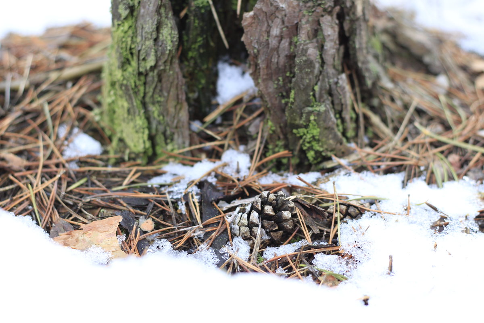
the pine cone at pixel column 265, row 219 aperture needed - 3.4 cm
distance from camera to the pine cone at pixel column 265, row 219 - 27.0 cm
